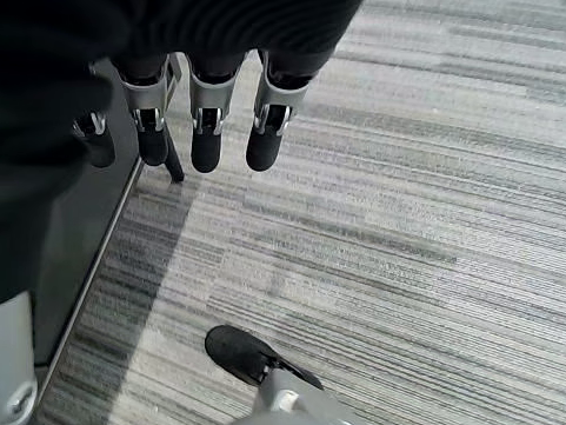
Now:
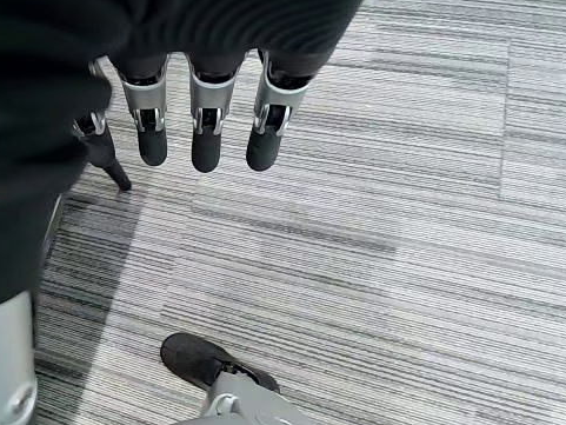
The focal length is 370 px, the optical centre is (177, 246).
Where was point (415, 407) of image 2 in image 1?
[465, 423]
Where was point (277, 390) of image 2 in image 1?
[323, 391]
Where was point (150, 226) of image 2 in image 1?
[200, 218]
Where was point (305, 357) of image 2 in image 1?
[352, 361]
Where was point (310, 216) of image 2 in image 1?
[367, 219]
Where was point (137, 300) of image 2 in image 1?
[183, 289]
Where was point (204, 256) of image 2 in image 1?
[253, 251]
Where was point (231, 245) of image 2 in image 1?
[282, 243]
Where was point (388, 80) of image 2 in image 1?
[458, 85]
